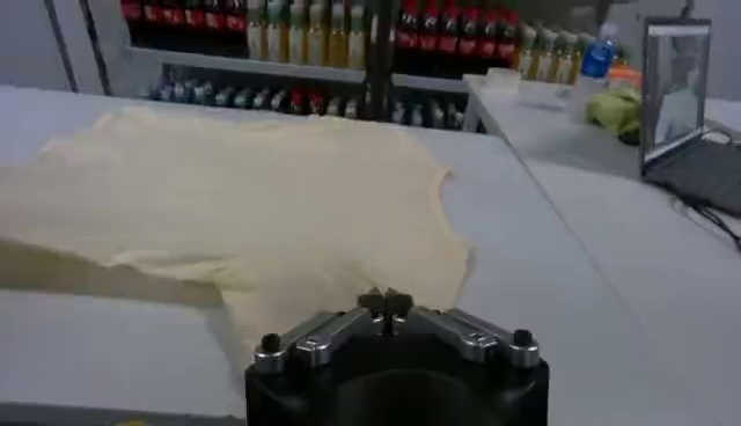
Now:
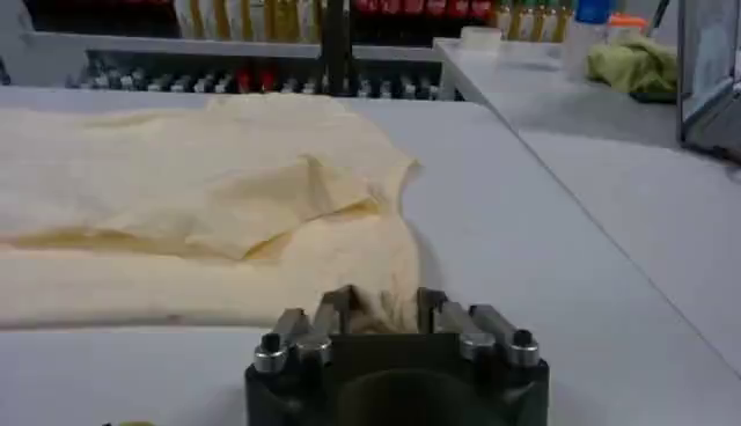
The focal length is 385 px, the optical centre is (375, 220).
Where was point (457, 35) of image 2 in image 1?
[484, 73]
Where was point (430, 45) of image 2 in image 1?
[459, 79]
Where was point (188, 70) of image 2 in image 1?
[248, 84]
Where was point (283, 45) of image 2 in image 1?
[333, 70]
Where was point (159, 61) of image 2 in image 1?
[223, 75]
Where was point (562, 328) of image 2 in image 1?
[534, 275]
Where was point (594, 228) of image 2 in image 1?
[565, 228]
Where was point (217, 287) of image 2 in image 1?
[342, 239]
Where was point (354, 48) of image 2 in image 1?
[394, 76]
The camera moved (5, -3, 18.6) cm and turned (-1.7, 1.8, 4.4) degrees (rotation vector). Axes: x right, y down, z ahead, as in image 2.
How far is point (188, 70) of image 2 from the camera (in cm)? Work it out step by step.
In image 1: (248, 84)
Lens distortion: small
With the camera's turn undone = (248, 84) rotated by (1.7, -1.8, -4.4) degrees = (222, 80)
Disparity in x = 222 - 188 = 34 px
Pixels from centre = 222 - 375 = -153 px
Depth = (focal length × move right - pixels from centre × move ahead) / disparity = (385 × 5 - (-153) × 18.6) / 34 = (1925 - (-2845.8)) / 34 = 4770.8 / 34 = 140.3 cm
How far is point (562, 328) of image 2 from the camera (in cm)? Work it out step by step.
In image 1: (534, 275)
Lens distortion: small
With the camera's turn undone = (534, 275) rotated by (1.7, -1.8, -4.4) degrees = (523, 251)
Disparity in y = 251 - 328 = -77 px
Pixels from centre = 251 - 220 = 31 px
Depth = (focal length × move down - pixels from centre × move ahead) / disparity = (385 × (-3) - 31 × 18.6) / (-77) = (-1155 - 576.6) / (-77) = -1731.6 / (-77) = 22.5 cm
